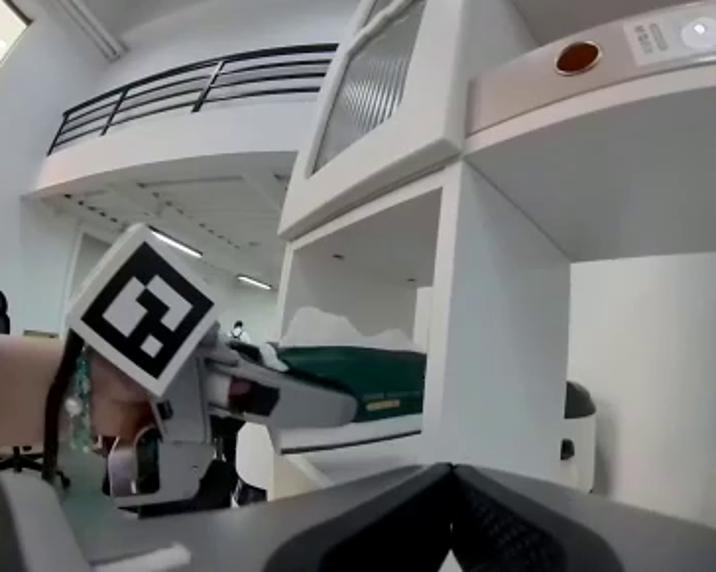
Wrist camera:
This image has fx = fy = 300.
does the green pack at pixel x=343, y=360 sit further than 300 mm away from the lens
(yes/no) no
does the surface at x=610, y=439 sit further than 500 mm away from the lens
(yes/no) yes
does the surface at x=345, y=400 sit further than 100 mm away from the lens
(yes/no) yes
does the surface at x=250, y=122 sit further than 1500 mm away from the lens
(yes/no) yes
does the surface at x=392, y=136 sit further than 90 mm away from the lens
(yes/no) yes
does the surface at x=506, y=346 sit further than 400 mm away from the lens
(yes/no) no
